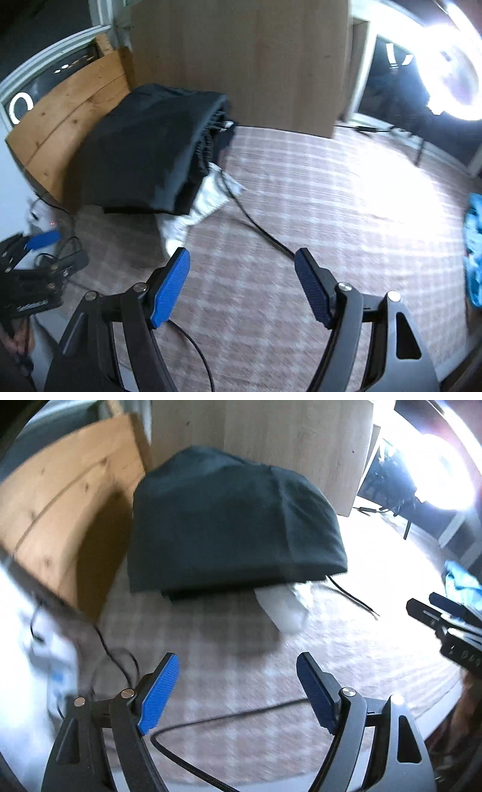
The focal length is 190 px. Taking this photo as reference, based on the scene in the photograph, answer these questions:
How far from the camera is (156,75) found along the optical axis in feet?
1.14

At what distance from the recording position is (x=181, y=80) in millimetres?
354

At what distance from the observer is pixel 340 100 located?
1.073 feet
